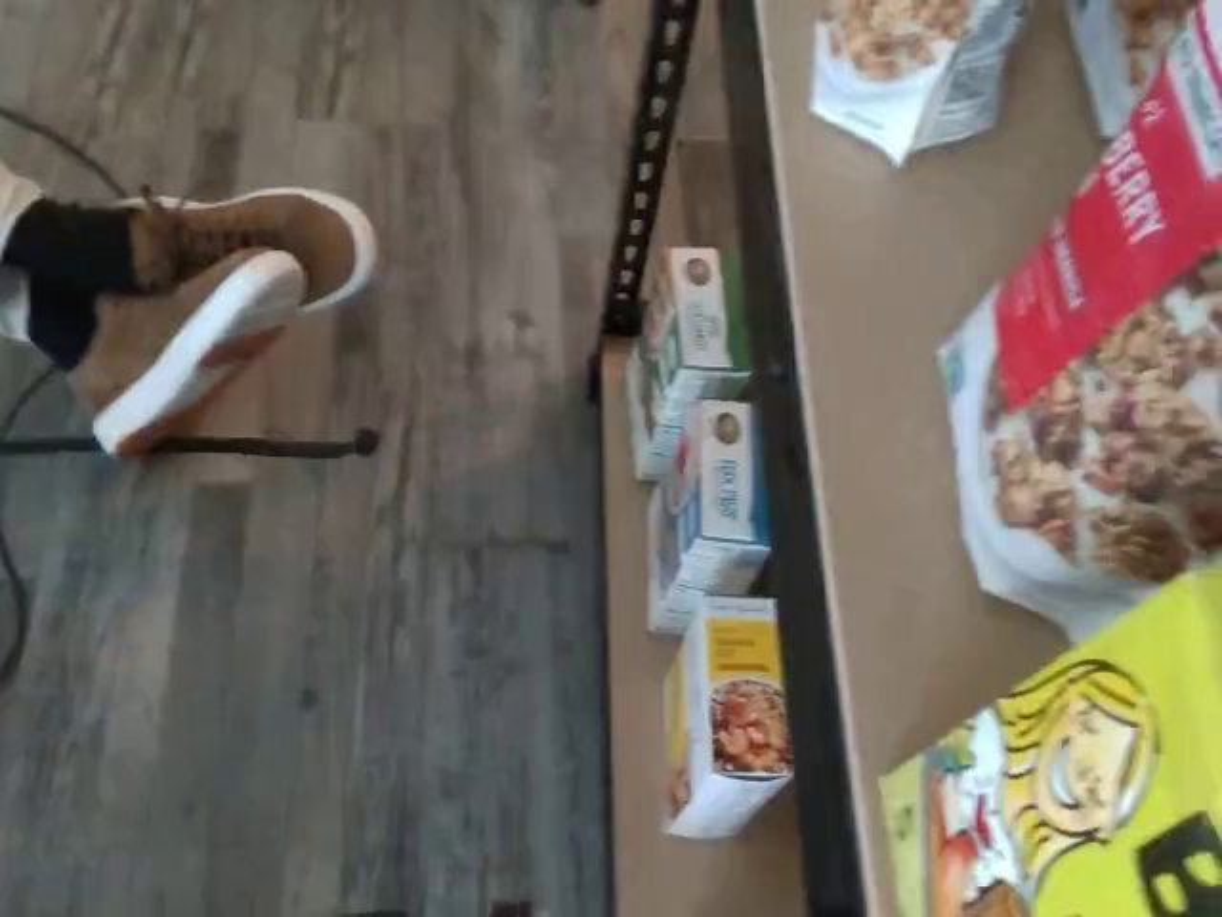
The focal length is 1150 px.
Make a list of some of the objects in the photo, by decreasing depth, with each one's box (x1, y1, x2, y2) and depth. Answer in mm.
- brown shoe: [71, 250, 306, 457]; 1067 mm
- brown shoe: [122, 187, 378, 311]; 1054 mm
- white and yellow box: [626, 248, 748, 480]; 945 mm
- white and yellow box: [649, 401, 769, 634]; 889 mm
- white and yellow box: [664, 596, 792, 839]; 813 mm
- white granola bag: [811, 0, 1027, 164]; 429 mm
- red and white granola bag: [941, 0, 1222, 640]; 319 mm
- yellow cereal box: [882, 567, 1222, 917]; 228 mm

